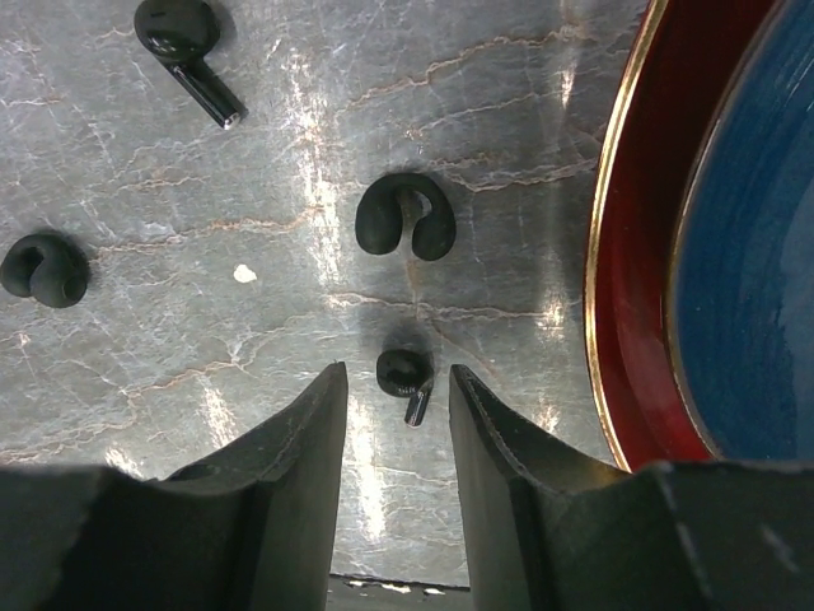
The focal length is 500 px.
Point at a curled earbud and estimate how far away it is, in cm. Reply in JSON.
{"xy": [45, 269], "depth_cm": 15.3}
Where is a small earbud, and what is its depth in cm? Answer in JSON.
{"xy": [405, 379], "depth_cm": 15.3}
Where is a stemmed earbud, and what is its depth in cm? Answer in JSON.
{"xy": [188, 51], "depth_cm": 11.8}
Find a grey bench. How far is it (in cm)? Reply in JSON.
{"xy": [191, 191], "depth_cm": 14.5}
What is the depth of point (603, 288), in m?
0.120
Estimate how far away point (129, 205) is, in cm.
15.0
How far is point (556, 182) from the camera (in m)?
0.128
